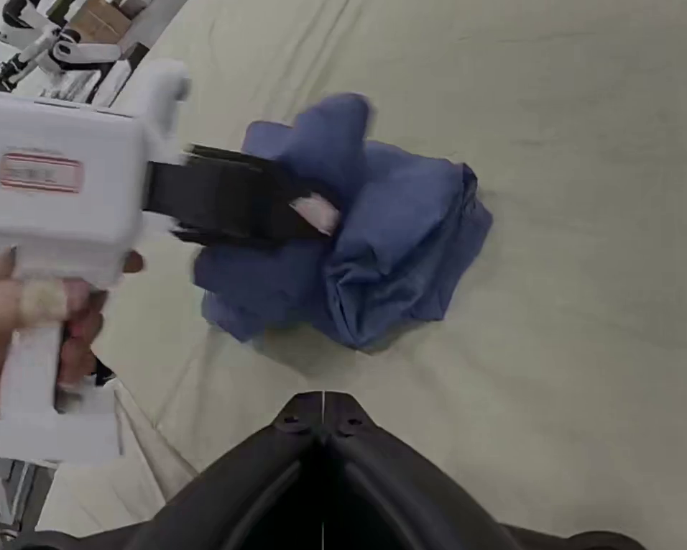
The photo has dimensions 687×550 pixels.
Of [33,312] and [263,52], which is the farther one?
[263,52]

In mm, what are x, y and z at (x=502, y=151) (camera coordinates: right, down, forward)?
(123, -92, 290)

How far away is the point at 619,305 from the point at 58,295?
30.3cm

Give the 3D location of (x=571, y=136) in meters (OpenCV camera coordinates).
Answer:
(0.170, -0.097, 0.260)

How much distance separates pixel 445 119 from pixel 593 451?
0.278 metres

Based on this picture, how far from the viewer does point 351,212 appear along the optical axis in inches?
10.90

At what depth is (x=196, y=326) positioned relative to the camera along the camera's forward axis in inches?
16.52

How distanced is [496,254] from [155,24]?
587.5 cm

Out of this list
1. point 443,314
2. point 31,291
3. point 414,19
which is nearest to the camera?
point 31,291

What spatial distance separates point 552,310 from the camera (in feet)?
0.763

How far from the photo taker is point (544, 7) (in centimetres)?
30.9

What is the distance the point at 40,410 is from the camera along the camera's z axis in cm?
16.7

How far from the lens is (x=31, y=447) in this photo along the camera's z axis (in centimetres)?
16.5

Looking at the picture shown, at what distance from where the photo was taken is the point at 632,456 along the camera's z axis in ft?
0.578

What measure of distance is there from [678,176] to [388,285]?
0.701 ft

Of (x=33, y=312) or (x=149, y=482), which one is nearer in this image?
(x=33, y=312)

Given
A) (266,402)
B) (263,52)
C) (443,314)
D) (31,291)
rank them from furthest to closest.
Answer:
(263,52) → (266,402) → (443,314) → (31,291)

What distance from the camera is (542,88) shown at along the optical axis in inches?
11.26

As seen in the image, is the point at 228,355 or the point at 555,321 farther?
the point at 228,355

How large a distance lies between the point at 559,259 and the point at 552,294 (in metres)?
0.024

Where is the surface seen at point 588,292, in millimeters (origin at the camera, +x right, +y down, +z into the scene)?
(149, 14, 222)

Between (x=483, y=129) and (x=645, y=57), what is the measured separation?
0.155 meters

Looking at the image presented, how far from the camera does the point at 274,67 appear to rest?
54.0 centimetres
